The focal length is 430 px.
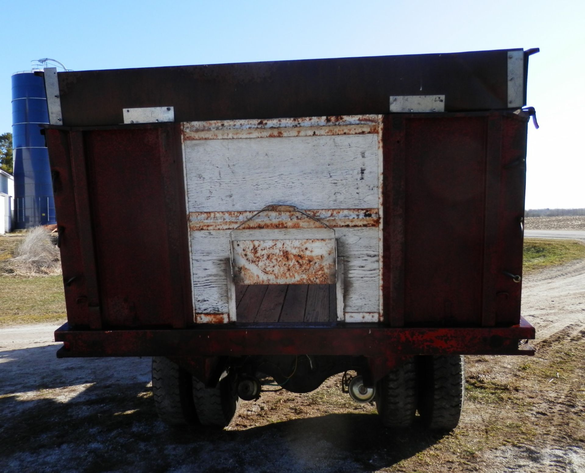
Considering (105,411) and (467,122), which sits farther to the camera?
(105,411)

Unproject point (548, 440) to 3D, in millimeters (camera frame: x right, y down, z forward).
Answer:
(2125, 1694, 3607)

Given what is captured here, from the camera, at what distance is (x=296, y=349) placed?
299cm

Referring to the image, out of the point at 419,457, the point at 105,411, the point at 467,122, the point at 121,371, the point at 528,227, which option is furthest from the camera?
the point at 528,227

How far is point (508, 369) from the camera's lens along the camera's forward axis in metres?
5.24

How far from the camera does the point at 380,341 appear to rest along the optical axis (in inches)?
116

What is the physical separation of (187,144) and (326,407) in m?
2.89

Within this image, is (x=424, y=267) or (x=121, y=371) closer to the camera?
(x=424, y=267)

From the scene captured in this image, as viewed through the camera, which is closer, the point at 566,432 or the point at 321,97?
the point at 321,97

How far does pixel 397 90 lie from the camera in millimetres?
2852

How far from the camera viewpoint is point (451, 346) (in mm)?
2934

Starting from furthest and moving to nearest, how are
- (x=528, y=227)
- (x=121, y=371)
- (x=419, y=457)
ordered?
(x=528, y=227), (x=121, y=371), (x=419, y=457)

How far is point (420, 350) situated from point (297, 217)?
123 cm

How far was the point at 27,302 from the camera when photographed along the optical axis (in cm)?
1120

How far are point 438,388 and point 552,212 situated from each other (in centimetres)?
7127

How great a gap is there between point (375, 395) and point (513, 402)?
162 cm

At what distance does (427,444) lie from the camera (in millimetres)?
3541

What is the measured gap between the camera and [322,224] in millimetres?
2949

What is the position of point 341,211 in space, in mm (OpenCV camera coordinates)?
(329, -167, 2945)

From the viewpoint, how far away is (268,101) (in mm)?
2926

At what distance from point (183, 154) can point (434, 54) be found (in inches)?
70.4

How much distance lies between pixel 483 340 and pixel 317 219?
4.54 feet

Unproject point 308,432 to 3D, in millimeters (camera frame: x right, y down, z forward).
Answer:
(141, 1724, 3830)
